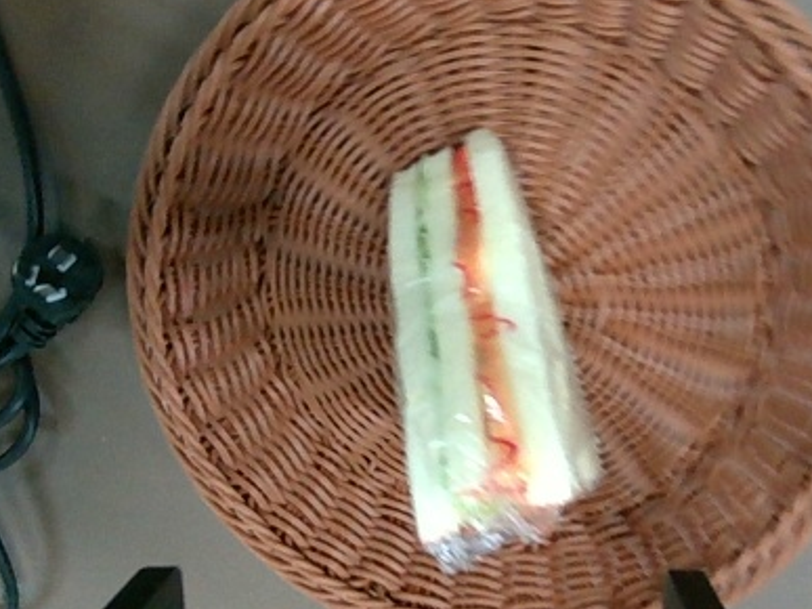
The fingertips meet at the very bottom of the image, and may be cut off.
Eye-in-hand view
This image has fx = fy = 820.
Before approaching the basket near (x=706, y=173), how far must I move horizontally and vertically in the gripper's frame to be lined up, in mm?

Move the gripper 99 mm right and 83 mm up.

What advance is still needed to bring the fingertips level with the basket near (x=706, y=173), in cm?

The basket near (x=706, y=173): 17.5 cm.

